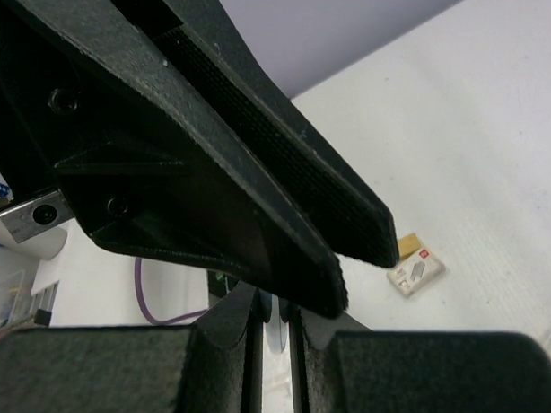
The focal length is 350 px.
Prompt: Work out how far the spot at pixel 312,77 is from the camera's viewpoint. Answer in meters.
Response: 0.690 m.

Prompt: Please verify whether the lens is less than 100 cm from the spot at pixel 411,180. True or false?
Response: True.

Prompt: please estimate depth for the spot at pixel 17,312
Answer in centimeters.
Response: 76.8 cm.

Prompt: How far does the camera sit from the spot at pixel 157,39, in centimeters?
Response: 7.2 cm.

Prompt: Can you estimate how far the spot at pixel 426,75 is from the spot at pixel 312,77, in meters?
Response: 0.233 m.

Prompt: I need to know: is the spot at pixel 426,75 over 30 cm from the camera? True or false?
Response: True.

